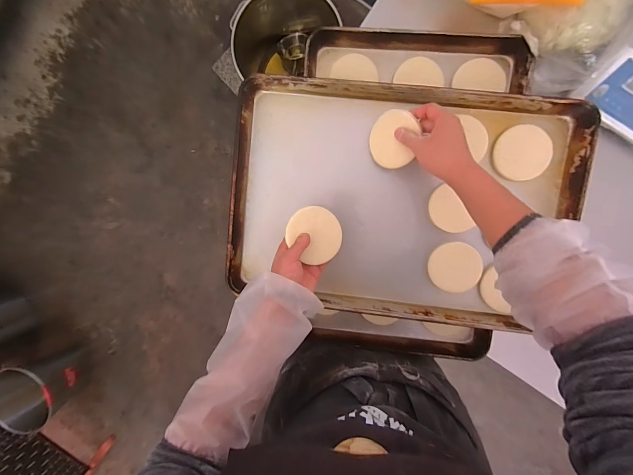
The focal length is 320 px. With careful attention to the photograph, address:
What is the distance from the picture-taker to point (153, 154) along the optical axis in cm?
149.2

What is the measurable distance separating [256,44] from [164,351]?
4.966 ft

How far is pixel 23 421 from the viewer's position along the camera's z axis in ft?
4.939

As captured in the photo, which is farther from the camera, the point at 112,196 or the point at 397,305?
the point at 112,196

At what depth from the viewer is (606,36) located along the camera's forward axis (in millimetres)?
535

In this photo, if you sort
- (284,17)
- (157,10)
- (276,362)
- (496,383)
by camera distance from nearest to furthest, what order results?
1. (276,362)
2. (284,17)
3. (157,10)
4. (496,383)

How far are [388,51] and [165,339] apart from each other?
165.0 cm

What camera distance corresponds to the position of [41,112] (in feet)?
5.143

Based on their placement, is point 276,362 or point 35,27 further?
point 35,27

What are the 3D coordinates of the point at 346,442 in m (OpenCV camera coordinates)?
(0.034, 0.231, 0.365)

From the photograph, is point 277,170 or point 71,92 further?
point 71,92

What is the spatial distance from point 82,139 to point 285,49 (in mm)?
1114

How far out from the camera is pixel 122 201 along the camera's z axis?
62.14 inches

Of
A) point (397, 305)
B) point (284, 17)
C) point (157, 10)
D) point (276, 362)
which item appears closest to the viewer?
point (276, 362)

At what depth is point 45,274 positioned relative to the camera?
166.0 centimetres

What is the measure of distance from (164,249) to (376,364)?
4.435 feet

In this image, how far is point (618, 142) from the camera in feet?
2.036

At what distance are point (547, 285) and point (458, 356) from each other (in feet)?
1.159

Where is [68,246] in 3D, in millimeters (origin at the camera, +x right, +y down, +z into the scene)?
(-1247, 43, 1594)

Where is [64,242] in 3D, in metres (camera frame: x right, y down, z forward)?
(-1.267, 0.027, 1.593)

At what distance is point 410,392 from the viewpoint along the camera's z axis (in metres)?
0.477

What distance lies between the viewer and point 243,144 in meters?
0.590

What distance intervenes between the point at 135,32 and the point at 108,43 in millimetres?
135
